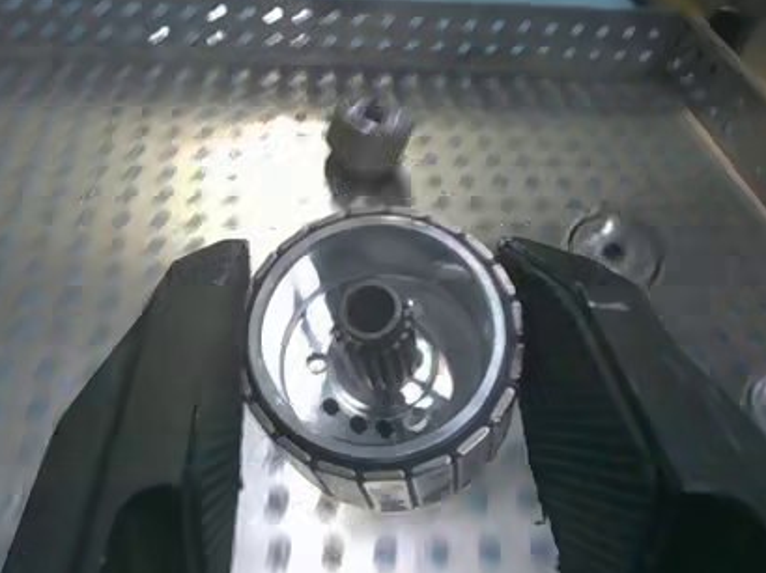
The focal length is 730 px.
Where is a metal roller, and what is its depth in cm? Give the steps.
Position in the image: (380, 348)
Endpoints: (361, 504), (403, 210)
Apparent size = sqrt((403 - 361)^2 + (504 - 210)^2) = 297 px
Real size ≈ 4.0 cm
Distance = focal length * real size / apparent size = 730 * 4.0 / 297 = 9.8 cm
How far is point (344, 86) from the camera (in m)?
0.357
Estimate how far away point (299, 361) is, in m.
0.096
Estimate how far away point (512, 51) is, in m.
0.373
